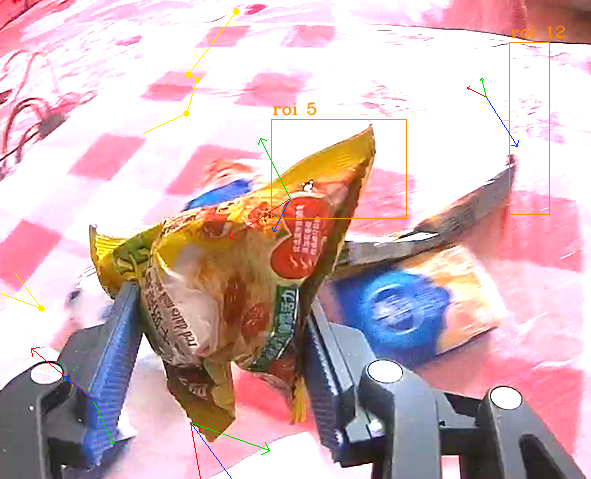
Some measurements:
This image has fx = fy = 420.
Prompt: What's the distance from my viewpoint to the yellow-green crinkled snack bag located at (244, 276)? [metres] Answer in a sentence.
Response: The camera is 0.097 m from the yellow-green crinkled snack bag located at (244, 276).

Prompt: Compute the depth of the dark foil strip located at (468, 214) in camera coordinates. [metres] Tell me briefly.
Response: Around 0.212 m.

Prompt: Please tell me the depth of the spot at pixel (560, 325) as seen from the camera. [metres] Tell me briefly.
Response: 0.181 m or so.

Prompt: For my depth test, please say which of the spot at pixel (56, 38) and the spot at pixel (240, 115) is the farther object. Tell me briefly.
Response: The spot at pixel (56, 38), I'd say.

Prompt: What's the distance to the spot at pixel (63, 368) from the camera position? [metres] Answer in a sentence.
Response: It's roughly 0.070 m from the lens.

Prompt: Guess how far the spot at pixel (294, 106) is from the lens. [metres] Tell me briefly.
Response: 0.329 m.

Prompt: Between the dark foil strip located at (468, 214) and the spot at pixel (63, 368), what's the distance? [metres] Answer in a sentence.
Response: That's roughly 0.202 m.

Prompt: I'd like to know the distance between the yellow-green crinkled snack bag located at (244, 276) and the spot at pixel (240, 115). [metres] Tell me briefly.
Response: Looks like 0.261 m.

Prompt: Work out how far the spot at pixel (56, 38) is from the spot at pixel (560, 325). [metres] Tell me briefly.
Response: Looks like 1.229 m.

